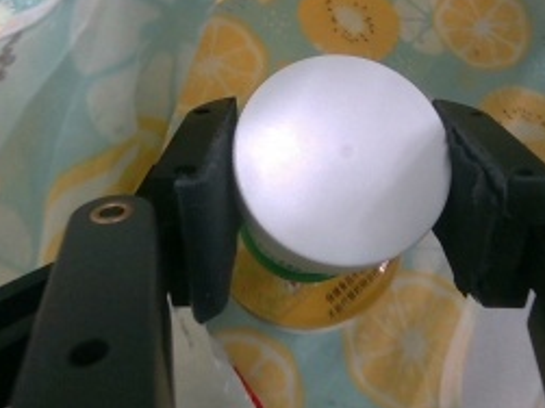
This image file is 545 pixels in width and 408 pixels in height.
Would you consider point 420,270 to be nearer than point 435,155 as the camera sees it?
No

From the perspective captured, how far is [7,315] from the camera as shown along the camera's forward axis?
0.07 meters

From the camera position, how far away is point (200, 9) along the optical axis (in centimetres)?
10.6

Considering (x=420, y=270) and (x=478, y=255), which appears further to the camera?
(x=420, y=270)

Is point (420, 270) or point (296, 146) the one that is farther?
point (420, 270)

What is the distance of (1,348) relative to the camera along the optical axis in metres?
0.07

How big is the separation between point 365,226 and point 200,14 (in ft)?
0.21

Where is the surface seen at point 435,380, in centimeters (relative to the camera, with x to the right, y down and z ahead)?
(6.0, 6.5, 17.3)

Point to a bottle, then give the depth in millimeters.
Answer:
[337, 174], 77 millimeters

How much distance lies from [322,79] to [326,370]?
12.3 cm

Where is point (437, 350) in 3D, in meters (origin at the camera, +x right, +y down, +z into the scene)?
(0.062, 0.055, 0.175)

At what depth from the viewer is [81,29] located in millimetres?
90

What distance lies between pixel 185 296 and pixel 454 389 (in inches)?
5.15

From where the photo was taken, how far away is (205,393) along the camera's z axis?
15.7cm

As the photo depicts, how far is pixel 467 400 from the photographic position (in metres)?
0.17

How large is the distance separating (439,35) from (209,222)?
0.611ft

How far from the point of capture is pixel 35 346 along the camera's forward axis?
5.3 centimetres

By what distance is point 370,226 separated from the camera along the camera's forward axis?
0.250 feet
